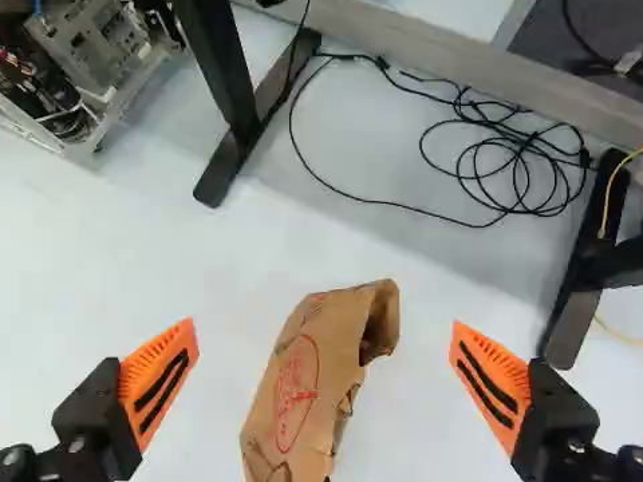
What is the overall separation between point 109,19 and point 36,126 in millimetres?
287

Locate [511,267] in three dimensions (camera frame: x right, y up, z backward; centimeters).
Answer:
(45.3, -6.3, -75.6)

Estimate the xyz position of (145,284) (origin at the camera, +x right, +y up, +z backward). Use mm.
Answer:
(-413, -103, -743)

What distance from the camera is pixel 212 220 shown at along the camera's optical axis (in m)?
0.794

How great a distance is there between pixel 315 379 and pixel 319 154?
23.08 inches

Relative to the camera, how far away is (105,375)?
0.130 metres

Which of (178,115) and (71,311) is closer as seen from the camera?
(71,311)

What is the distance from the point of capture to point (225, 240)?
777 mm

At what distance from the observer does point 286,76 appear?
0.885 metres

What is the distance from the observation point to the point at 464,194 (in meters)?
0.816

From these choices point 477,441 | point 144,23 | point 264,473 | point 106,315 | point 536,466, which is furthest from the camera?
point 144,23

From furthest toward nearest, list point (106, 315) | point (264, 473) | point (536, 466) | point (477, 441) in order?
1. point (106, 315)
2. point (477, 441)
3. point (264, 473)
4. point (536, 466)

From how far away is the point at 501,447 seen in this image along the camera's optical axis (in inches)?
24.98

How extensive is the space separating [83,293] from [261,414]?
50.9 centimetres

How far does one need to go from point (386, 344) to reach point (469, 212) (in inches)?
20.15

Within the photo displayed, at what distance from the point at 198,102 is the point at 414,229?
67.7cm

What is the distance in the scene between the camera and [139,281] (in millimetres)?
745

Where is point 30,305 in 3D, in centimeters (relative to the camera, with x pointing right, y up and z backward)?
(-67.9, -15.2, -72.7)

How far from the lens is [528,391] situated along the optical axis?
11.8cm

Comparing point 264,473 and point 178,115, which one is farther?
point 178,115

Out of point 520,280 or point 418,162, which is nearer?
point 520,280

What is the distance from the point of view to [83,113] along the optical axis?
2.440ft

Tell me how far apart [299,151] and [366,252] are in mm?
321
